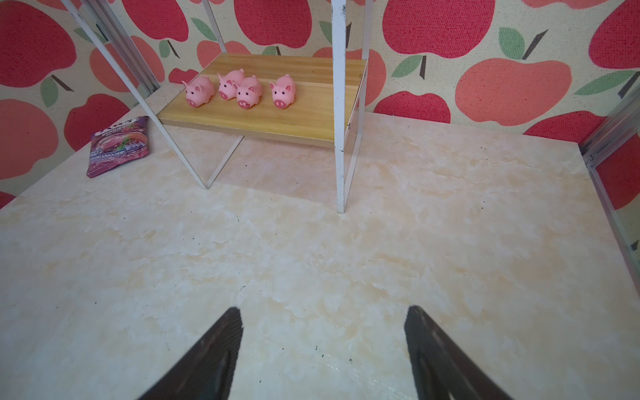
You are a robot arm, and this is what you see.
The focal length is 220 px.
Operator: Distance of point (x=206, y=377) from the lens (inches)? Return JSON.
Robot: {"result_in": 2.7}
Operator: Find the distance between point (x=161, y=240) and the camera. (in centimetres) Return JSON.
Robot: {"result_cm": 40.1}
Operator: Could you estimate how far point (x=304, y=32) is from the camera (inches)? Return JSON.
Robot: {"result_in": 19.8}
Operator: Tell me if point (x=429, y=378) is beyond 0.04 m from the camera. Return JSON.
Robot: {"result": true}
